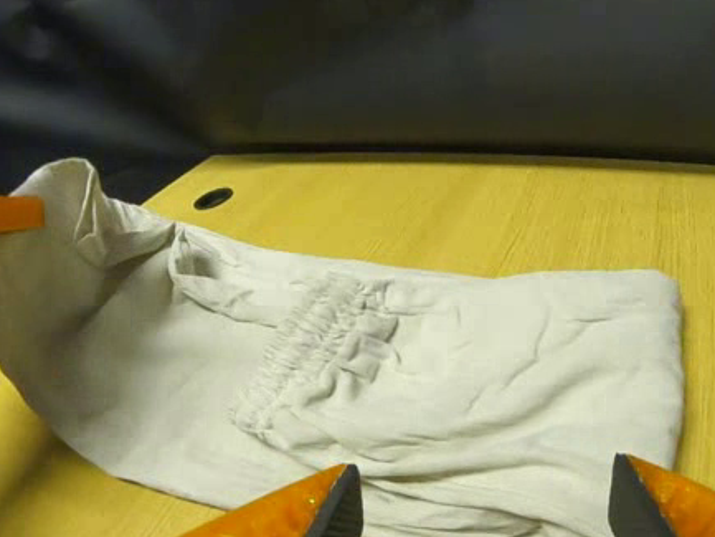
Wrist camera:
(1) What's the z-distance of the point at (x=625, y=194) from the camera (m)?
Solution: 0.479 m
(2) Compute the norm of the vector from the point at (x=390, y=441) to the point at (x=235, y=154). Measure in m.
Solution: 0.700 m
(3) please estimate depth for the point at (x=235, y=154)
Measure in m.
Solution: 0.852 m
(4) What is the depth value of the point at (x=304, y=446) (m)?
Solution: 0.286 m
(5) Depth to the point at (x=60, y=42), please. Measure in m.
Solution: 0.668 m
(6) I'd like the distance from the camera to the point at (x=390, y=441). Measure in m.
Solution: 0.269 m
